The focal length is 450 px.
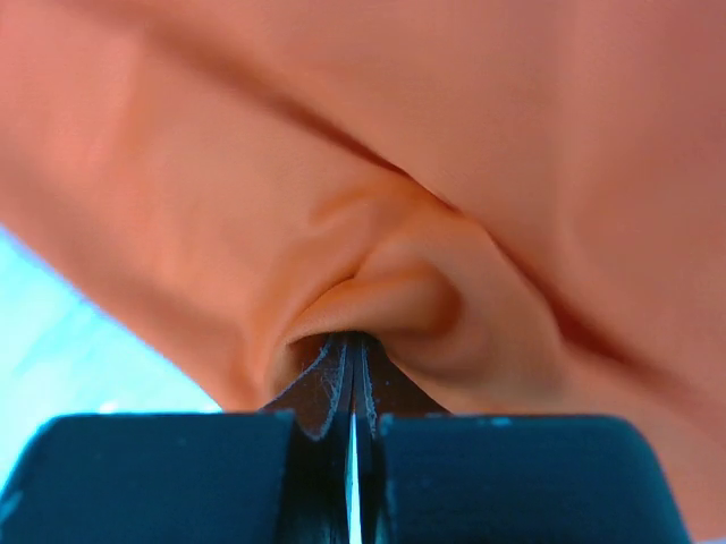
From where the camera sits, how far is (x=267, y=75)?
13.6 cm

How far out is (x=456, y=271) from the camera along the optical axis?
0.434 ft

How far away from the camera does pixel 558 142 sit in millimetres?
120

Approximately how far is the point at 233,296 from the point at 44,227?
0.083 meters

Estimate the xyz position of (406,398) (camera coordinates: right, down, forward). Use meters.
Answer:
(0.009, 0.024, 0.085)

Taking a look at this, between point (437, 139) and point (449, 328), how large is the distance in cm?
5.7

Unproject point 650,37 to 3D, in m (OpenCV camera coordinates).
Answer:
(0.072, -0.059, 0.109)

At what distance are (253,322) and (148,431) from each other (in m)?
0.128

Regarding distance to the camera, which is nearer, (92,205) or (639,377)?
(639,377)

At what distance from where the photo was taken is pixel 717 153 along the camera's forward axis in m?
0.114

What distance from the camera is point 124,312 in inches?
6.87

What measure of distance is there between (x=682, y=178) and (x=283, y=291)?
122mm

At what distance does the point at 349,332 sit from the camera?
0.439 feet

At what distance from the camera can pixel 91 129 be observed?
6.24 inches

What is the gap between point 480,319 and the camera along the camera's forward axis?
0.136m

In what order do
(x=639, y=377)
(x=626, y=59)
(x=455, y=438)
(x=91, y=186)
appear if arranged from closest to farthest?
(x=455, y=438) → (x=626, y=59) → (x=639, y=377) → (x=91, y=186)

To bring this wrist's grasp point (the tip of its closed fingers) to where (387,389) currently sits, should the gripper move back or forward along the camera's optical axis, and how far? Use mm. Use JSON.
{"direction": "back", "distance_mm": 59}

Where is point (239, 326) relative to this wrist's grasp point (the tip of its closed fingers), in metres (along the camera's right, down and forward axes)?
(-0.042, -0.001, 0.013)

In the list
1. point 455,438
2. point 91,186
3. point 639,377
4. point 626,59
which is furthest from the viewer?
point 91,186

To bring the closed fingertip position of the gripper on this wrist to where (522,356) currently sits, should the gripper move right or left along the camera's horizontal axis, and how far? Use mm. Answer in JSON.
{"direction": "right", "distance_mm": 52}

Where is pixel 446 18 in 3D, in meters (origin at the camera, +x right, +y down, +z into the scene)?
(0.023, -0.069, 0.119)

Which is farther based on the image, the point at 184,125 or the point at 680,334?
the point at 184,125

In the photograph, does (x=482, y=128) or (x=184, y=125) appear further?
(x=184, y=125)

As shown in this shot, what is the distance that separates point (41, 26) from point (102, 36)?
0.94 inches

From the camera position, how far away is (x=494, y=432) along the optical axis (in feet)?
0.109

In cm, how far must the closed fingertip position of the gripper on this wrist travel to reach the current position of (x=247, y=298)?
4.1
